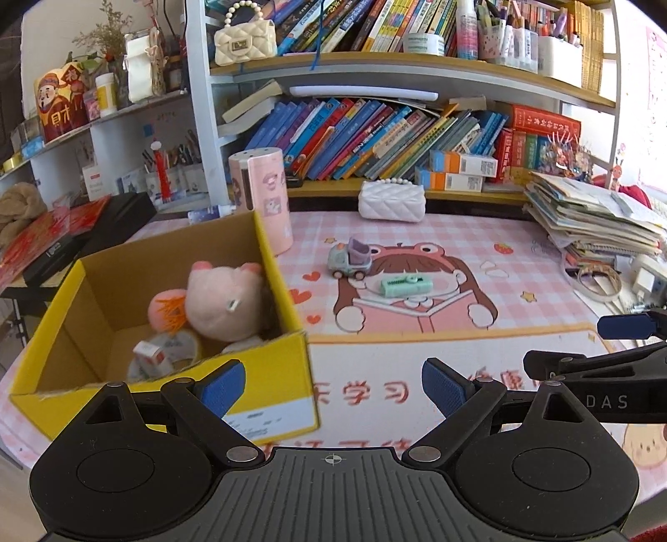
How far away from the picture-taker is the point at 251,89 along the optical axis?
0.719m

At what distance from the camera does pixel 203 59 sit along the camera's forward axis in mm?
454

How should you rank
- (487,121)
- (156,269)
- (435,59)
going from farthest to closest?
(487,121), (435,59), (156,269)

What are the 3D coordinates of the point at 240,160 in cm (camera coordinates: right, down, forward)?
(-13.2, -17.7, 39.4)

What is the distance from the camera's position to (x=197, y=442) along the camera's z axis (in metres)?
0.065

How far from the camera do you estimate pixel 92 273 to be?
29.5cm

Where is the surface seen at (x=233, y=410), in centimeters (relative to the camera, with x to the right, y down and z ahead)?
(-7.1, 8.5, 19.6)

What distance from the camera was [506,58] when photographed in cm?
40.4

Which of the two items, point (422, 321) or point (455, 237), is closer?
point (422, 321)

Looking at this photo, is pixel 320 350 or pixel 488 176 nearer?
pixel 320 350

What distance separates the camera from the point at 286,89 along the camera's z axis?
1.962 feet

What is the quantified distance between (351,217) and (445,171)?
0.226 metres

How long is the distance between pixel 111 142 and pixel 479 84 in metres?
1.059

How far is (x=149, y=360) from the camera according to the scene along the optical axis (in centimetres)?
24.4

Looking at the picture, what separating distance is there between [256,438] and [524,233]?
58.9cm

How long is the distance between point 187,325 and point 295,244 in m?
0.262

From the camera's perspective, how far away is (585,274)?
0.406 metres

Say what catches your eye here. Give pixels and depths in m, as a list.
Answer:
- yellow box (273, 377): 0.191 m
